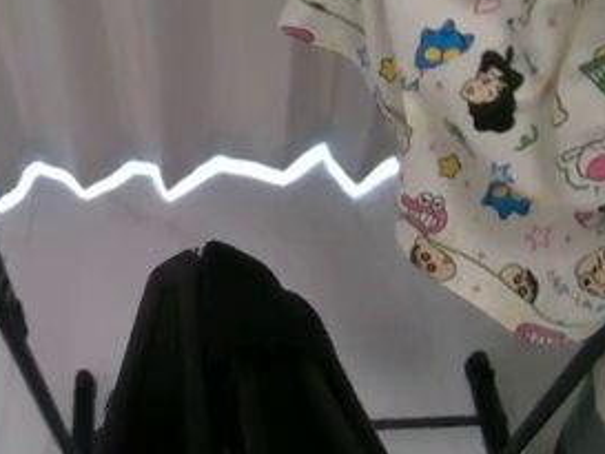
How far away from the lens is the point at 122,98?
143.0 cm

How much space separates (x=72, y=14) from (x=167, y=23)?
17.0cm

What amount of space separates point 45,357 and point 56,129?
0.480 meters

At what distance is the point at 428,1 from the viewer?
667 millimetres

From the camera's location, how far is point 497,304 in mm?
782

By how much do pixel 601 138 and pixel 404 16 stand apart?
19.6cm

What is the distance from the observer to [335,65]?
1.464 m

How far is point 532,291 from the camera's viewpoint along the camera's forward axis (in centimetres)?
75.4

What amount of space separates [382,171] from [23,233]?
2.590 ft

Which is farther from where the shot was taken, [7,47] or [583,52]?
[7,47]

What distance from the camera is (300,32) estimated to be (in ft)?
2.584

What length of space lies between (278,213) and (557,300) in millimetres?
889

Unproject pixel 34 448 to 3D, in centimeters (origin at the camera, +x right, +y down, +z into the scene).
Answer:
(-46.8, 39.2, 118.4)

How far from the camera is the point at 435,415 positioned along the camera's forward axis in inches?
52.51

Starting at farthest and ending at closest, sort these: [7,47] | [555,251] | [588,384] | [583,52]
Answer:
[7,47], [588,384], [555,251], [583,52]

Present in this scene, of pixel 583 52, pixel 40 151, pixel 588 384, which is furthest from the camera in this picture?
pixel 40 151

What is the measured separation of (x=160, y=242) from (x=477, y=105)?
0.933 meters

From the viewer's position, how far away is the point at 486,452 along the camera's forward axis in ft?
4.258

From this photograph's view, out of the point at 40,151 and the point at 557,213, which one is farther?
the point at 40,151

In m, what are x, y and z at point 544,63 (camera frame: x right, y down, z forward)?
(0.179, -0.124, 0.618)

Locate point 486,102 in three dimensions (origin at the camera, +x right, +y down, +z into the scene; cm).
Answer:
(15.1, -10.3, 67.1)

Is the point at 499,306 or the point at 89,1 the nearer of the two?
the point at 499,306

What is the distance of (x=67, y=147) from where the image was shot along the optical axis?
4.895 feet
